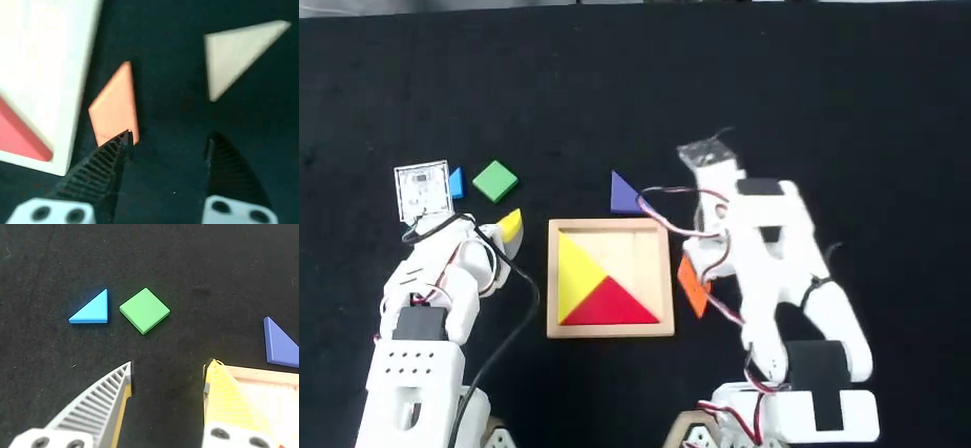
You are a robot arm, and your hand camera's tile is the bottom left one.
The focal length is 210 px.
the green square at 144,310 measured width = 3.5 centimeters
